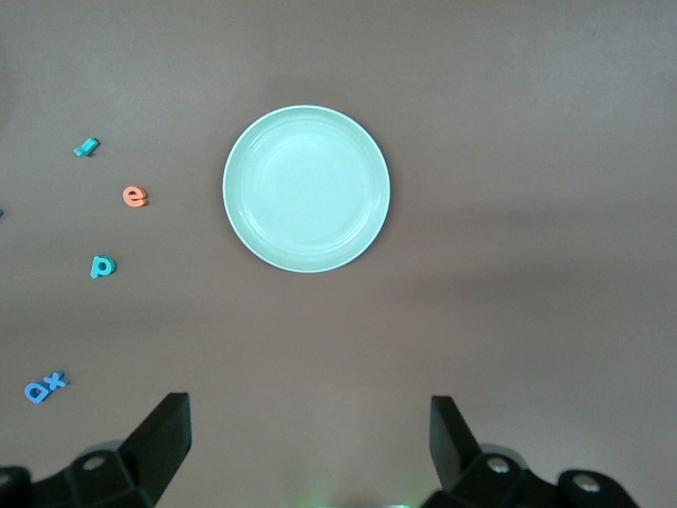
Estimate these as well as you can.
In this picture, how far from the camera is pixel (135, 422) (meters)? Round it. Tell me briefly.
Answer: Somewhere near 0.61 m.
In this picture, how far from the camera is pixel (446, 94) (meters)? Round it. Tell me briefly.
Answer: Somewhere near 0.48 m.
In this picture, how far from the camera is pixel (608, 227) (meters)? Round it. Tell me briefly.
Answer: Somewhere near 0.53 m.
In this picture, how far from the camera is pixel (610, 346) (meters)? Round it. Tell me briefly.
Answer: Somewhere near 0.58 m.
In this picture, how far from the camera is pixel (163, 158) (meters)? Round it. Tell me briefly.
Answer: Somewhere near 0.50 m.
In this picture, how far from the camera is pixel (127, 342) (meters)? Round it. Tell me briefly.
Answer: Somewhere near 0.57 m.
